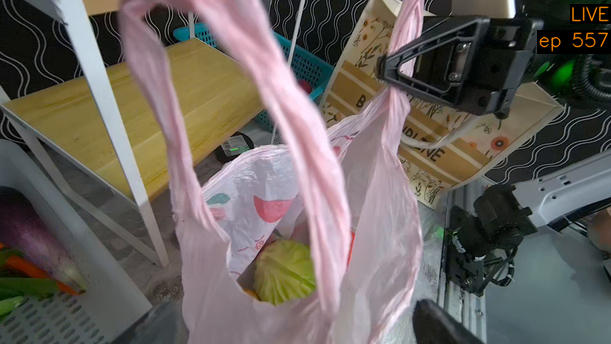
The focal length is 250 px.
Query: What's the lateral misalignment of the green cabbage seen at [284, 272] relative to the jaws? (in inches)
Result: 0.5 inches left, roughly.
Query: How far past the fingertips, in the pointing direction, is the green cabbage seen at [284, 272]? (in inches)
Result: About 6.9 inches.
